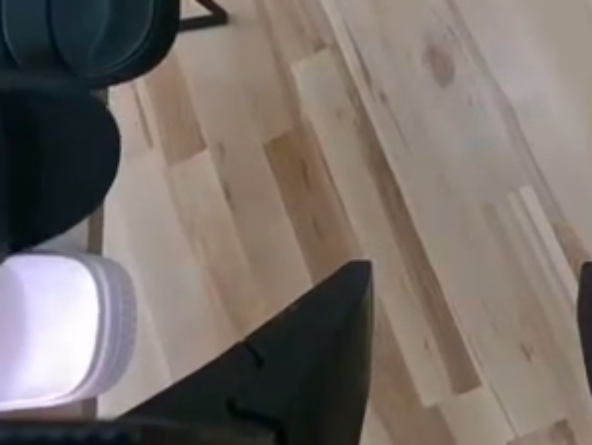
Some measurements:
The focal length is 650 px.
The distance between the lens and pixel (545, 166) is 429 millimeters.
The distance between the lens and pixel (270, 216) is 515 millimeters.
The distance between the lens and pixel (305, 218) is 502 millimeters.
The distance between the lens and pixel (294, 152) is 512 millimeters.
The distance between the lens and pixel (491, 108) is 450 millimeters.
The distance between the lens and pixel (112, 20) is 351 millimeters.
